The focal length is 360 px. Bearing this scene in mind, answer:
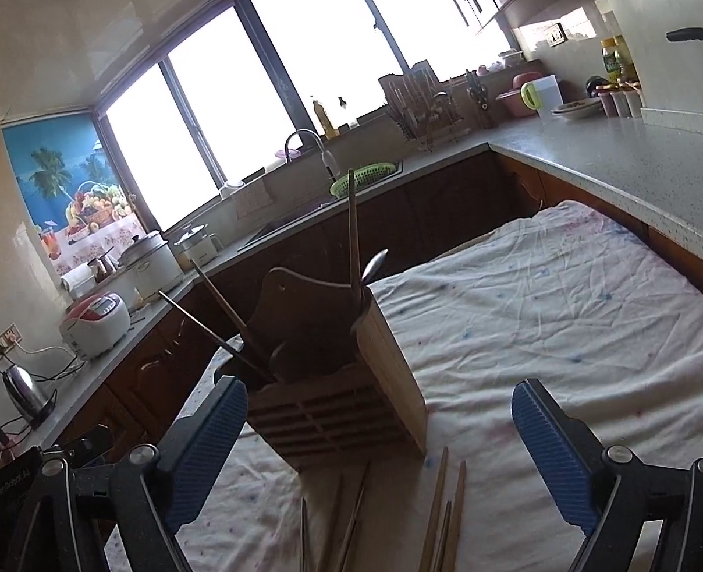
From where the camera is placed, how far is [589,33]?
84.3 centimetres

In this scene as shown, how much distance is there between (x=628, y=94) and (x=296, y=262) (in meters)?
1.31

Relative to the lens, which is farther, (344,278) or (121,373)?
(344,278)

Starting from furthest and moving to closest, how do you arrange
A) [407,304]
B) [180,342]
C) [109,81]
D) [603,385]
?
[109,81] > [180,342] > [407,304] > [603,385]

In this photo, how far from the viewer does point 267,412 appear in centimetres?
26.8

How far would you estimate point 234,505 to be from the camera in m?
0.30

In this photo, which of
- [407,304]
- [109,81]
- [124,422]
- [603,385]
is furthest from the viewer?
[109,81]

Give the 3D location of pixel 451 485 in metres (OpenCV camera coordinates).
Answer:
(0.071, 0.148, 0.229)

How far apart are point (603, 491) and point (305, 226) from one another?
4.383 ft

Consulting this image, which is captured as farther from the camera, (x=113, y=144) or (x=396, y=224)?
(x=113, y=144)

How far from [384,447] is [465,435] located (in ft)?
0.22

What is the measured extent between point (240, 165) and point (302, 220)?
34.47 inches

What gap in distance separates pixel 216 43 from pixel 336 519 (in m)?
2.23

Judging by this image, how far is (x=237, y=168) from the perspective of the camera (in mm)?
1949

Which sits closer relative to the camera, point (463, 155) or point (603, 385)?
point (603, 385)

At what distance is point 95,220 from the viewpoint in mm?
1635

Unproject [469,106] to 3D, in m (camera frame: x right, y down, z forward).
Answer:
(0.533, -0.827, 1.443)

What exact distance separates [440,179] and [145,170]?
6.077ft

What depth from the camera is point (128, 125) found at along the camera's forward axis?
1828 millimetres

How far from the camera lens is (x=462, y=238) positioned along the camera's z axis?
4.318ft

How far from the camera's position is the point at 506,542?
0.556 ft

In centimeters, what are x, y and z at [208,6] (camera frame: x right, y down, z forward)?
(-86.5, -159.3, 147.2)

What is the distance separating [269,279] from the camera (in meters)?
0.28
